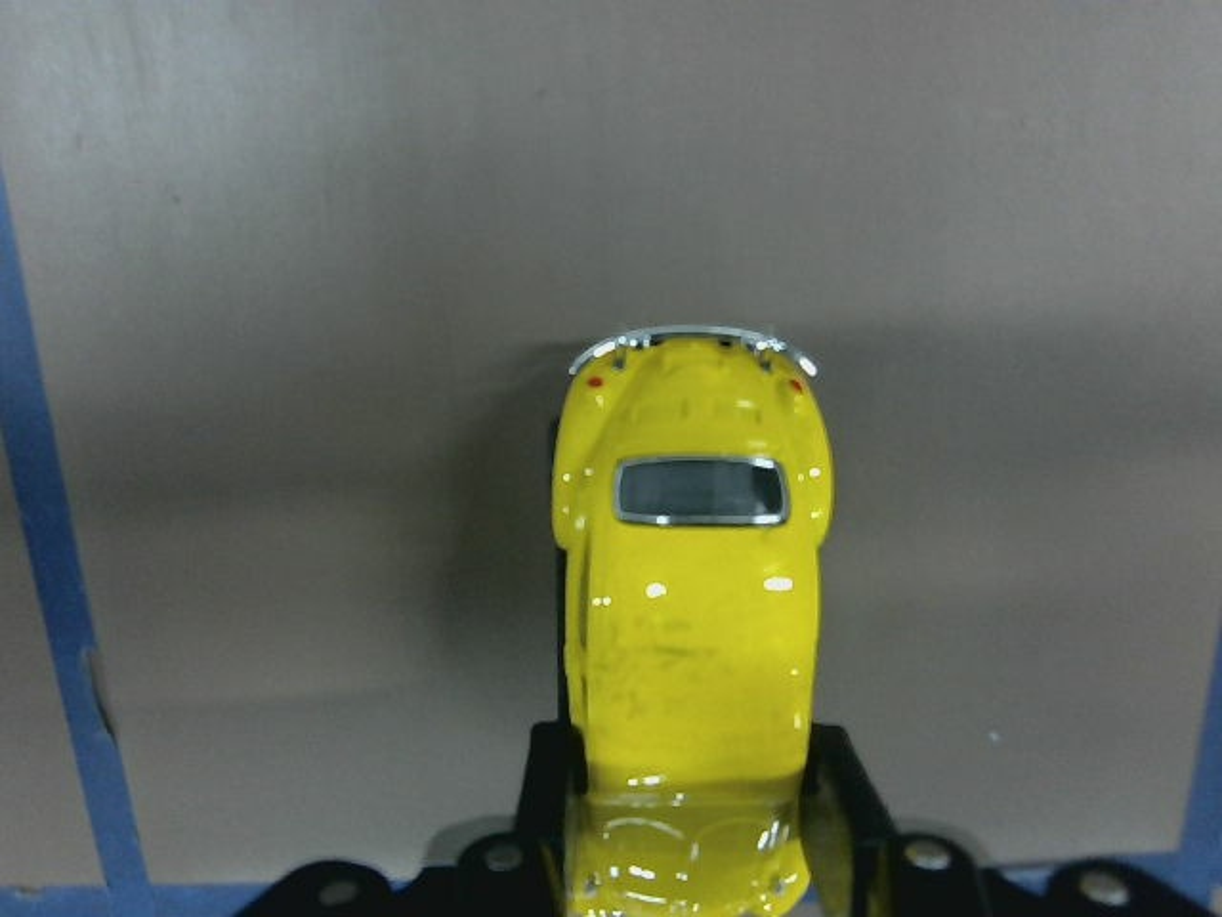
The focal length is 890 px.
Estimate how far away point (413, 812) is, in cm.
19.8
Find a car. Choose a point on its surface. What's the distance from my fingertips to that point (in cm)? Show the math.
Where the fingertips would meet: pixel (684, 779), depth ≈ 16.0 cm
Car: pixel (694, 453), depth ≈ 13.4 cm
Forward = object depth - fingertip depth = 13.4 - 16.0 = -2.6 cm
Right of the fingertips ≈ -0.1 cm
Down from the fingertips ≈ -5.9 cm
Distance = √(forward² + right² + down²) = √((-2.6)² + (-0.1)² + (-5.9)²) = 6.4 cm
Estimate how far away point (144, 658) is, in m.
0.186
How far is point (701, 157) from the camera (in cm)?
15.9
